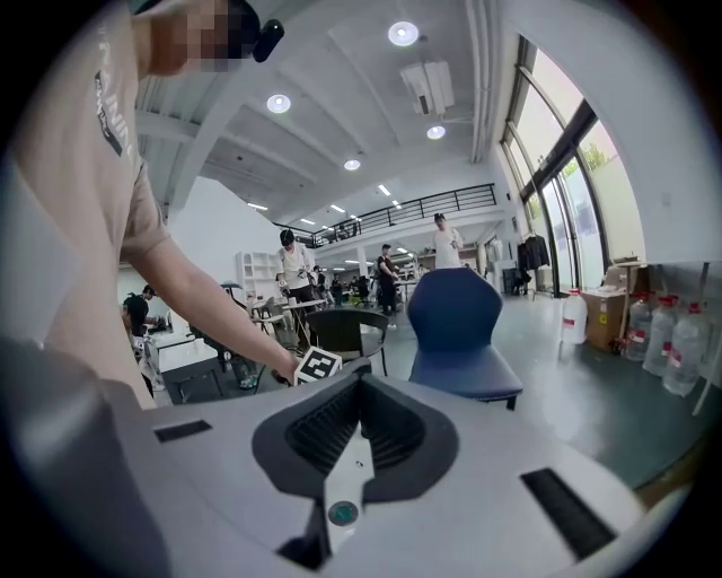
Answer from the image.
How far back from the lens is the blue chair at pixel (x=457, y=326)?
Close to 74.8 cm.
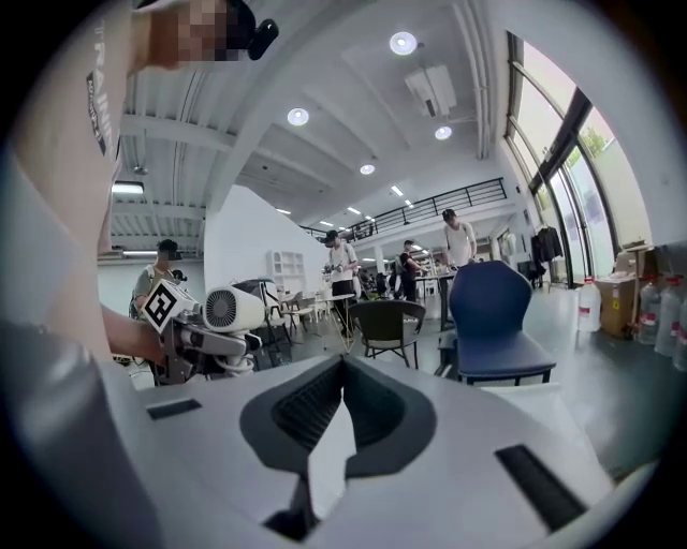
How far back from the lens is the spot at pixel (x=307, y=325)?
Close to 367.1 cm.
